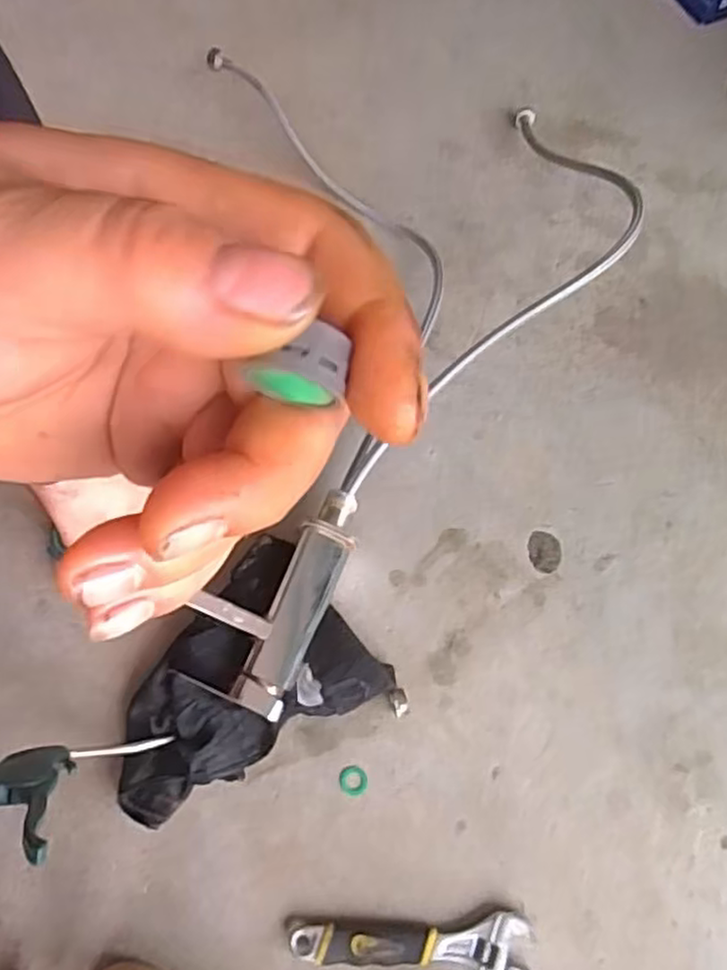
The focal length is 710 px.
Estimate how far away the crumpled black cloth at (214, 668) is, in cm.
62.2
